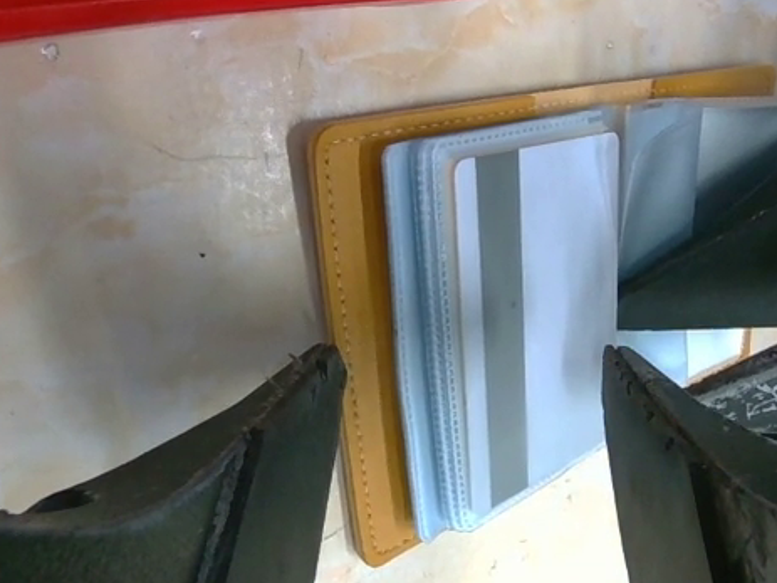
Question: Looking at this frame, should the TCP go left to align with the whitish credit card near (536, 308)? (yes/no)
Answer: no

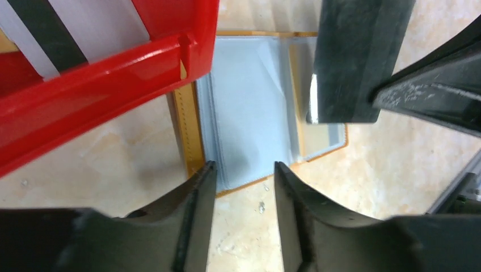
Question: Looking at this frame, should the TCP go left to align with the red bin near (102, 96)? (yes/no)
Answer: yes

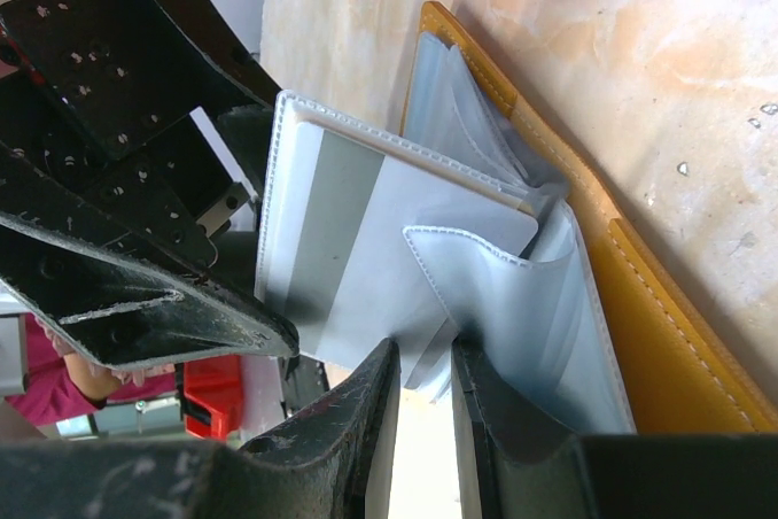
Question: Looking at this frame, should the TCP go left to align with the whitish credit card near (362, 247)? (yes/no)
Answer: yes

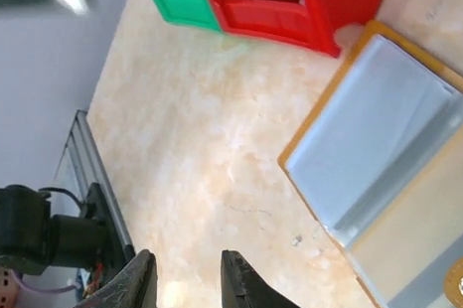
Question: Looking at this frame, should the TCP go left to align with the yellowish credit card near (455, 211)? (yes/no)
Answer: no

